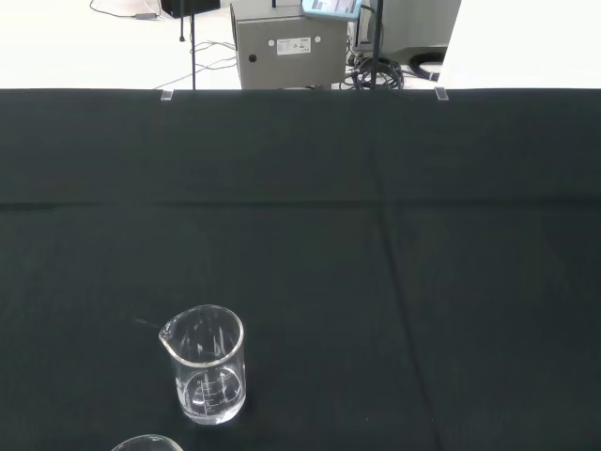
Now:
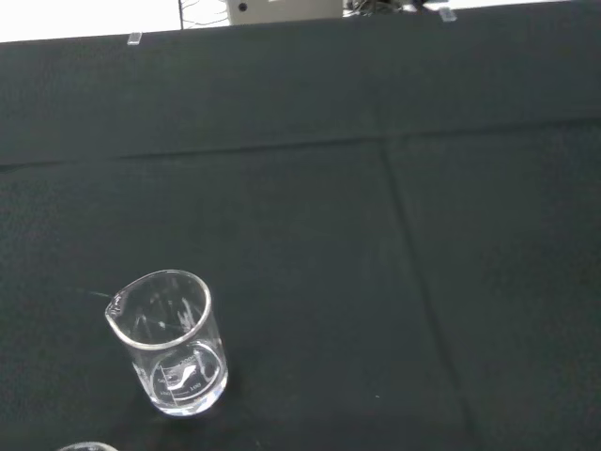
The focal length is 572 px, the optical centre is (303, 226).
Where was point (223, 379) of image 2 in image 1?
[243, 397]
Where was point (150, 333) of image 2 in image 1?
[191, 353]
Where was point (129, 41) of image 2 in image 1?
[162, 97]
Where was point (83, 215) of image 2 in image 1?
[123, 251]
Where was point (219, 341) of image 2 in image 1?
[243, 366]
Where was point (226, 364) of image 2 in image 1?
[246, 385]
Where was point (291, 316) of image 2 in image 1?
[299, 349]
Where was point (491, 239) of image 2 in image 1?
[466, 296]
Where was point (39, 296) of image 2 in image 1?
[88, 318]
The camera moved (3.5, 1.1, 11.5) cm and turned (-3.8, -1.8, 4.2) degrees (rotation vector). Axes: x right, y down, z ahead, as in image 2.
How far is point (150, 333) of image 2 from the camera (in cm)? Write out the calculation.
In image 1: (191, 353)
Lens distortion: small
Corrected for the turn = (191, 353) rotated by (3.8, 1.8, -4.2) degrees = (219, 320)
Disparity in x = 219 - 150 = 69 px
Pixels from centre = 219 - 303 = -84 px
Depth = (focal length * move right - pixels from centre * move ahead) / disparity = (572 * 3.5 - (-84) * 11.5) / 69 = (2002 - (-966)) / 69 = 2968 / 69 = 43.0 cm
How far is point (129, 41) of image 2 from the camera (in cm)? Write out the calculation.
In image 1: (162, 97)
Lens distortion: small
Corrected for the turn = (162, 97) rotated by (3.8, 1.8, -4.2) degrees = (168, 68)
Disparity in x = 168 - 129 = 39 px
Pixels from centre = 168 - 303 = -135 px
Depth = (focal length * move right - pixels from centre * move ahead) / disparity = (572 * 3.5 - (-135) * 11.5) / 39 = (2002 - (-1552.5)) / 39 = 3554.5 / 39 = 91.1 cm
